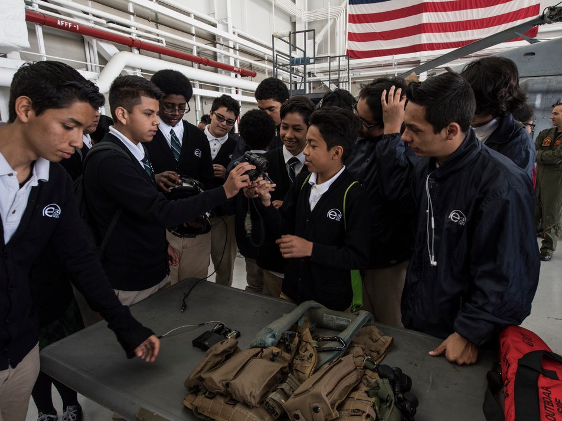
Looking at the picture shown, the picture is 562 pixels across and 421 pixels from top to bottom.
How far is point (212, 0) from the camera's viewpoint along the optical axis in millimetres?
7295

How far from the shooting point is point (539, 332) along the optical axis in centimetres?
251

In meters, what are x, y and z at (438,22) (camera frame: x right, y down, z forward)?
(4.40, -5.28, 9.18)

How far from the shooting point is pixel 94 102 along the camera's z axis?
1.10m

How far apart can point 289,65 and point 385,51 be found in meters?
4.52

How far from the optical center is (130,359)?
1143 mm

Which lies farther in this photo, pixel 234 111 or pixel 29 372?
pixel 234 111

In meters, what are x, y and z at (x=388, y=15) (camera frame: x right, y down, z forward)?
(3.21, -5.82, 9.76)

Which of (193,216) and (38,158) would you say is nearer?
(38,158)

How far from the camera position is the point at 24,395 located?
1123 mm

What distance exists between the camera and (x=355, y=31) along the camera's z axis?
10110 millimetres

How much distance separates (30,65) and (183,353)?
1.04m

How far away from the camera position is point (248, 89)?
7436mm

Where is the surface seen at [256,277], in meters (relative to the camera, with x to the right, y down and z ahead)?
(-0.19, 0.52, 2.53)

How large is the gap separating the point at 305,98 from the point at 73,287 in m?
1.73

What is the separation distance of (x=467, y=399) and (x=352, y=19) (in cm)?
1119

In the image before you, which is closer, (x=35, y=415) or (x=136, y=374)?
(x=136, y=374)

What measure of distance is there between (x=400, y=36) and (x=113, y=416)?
36.6 ft

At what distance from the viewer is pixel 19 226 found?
102 centimetres

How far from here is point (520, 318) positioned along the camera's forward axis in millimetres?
1037

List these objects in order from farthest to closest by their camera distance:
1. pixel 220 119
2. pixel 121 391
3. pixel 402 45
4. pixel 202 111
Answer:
1. pixel 402 45
2. pixel 202 111
3. pixel 220 119
4. pixel 121 391

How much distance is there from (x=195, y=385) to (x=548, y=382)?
0.93 m

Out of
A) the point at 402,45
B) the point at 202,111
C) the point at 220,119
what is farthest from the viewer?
the point at 402,45
